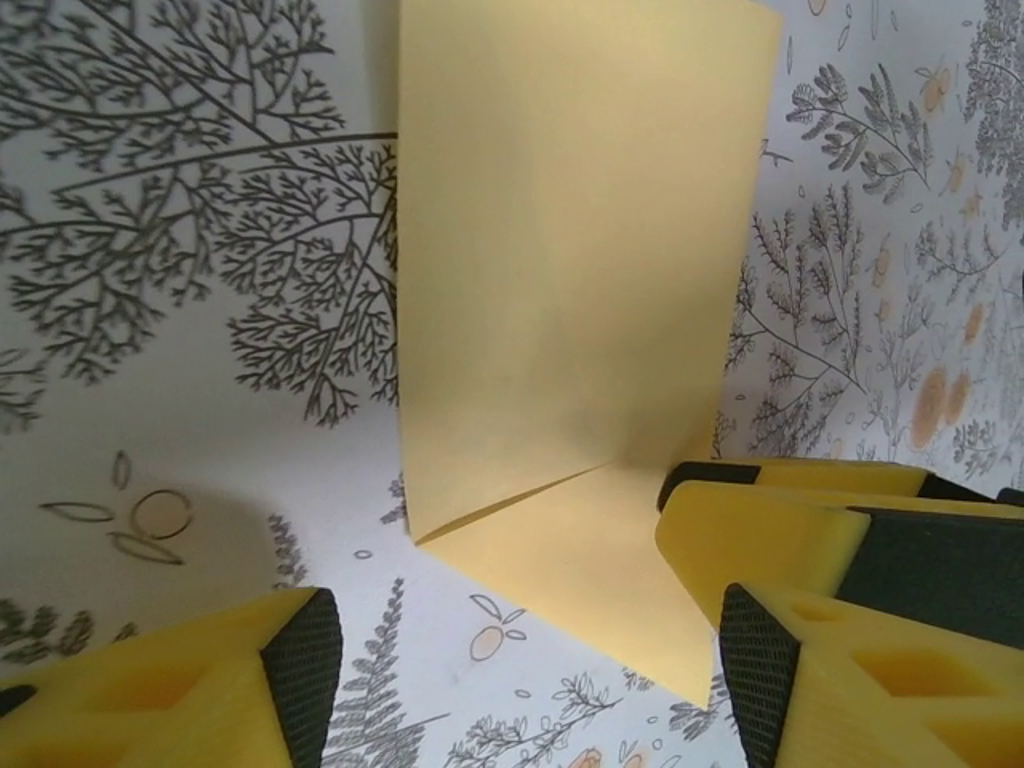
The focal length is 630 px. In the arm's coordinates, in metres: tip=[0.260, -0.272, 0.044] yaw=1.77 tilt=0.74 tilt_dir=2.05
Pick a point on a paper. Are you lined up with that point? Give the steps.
Paper: at (581, 148)
Going straight down, the gripper lands at: (422, 540)
Offset right in the picture ≈ 0.039 m
Offset up in the picture ≈ 0.071 m
Picture right, in the arm's axes = (cos(yaw), sin(yaw)) = (cos(1.77), sin(1.77)) = (-0.198, 0.980)
Picture up, in the arm's axes = (-sin(yaw), cos(yaw)) = (-0.980, -0.198)
Move = offset right * picture right + offset up * picture up = 0.039 * (-0.198, 0.980) + 0.071 * (-0.980, -0.198) = (-0.077, 0.024) m
Target = tip + move = (0.260, -0.272) + (-0.077, 0.024) = (0.183, -0.248) m
Length of the move = sqrt((-0.077)^2 + 0.024^2) = 0.081 m
Lined up (within 0.02 m)? 0.081 >= 0.02, so no
